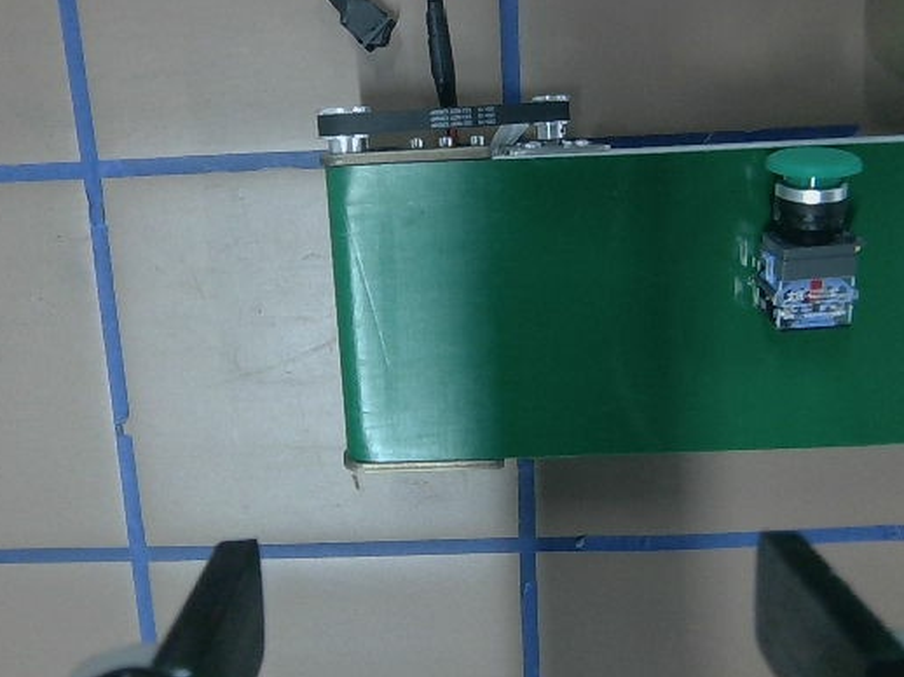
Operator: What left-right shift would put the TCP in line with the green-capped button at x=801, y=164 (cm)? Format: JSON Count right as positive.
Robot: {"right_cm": 14.8}
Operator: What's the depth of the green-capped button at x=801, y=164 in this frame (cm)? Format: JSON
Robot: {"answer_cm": 36.1}
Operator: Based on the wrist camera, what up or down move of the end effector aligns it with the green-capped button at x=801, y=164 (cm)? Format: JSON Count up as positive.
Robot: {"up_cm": 7.8}
